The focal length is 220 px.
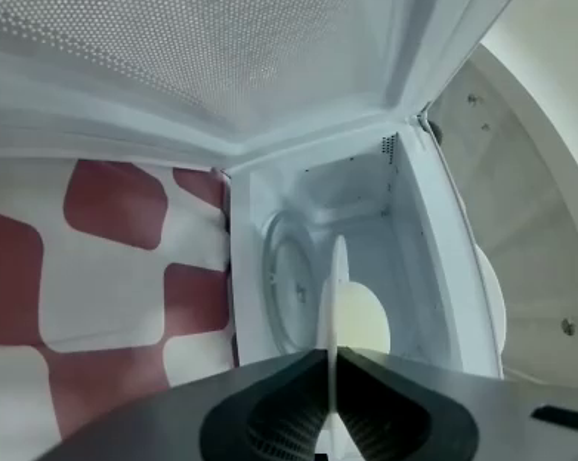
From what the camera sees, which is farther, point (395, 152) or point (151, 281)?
point (395, 152)

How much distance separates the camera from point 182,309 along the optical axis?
0.622 ft

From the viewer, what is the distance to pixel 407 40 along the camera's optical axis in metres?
0.090

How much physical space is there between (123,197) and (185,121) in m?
0.076

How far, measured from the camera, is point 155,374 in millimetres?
143

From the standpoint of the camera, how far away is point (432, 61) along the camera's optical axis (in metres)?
0.102

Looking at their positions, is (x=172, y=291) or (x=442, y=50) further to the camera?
(x=172, y=291)

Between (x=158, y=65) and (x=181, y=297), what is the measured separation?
17.6 centimetres

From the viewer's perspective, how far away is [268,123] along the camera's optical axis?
19.2 centimetres

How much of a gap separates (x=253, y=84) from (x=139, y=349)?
19.9 cm

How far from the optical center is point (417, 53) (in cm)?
9.6

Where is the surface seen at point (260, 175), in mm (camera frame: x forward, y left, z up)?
(277, 36, 69)

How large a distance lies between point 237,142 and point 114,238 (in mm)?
138

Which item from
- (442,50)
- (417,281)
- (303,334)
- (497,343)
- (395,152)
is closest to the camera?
(442,50)

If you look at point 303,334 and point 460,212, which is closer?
point 460,212

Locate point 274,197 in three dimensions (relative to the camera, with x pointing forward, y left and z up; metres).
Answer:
(0.310, 0.021, 0.046)

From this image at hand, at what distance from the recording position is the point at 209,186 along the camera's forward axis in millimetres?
267

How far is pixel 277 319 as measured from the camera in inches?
9.37

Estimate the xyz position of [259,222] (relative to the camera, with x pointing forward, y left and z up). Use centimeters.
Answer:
(26.3, 3.5, 0.9)

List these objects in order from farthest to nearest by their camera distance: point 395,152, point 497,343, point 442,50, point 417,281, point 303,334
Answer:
point 417,281
point 303,334
point 395,152
point 497,343
point 442,50

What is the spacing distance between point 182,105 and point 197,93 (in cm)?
1.5

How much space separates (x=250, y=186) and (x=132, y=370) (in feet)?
0.688

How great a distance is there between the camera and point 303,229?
0.426m
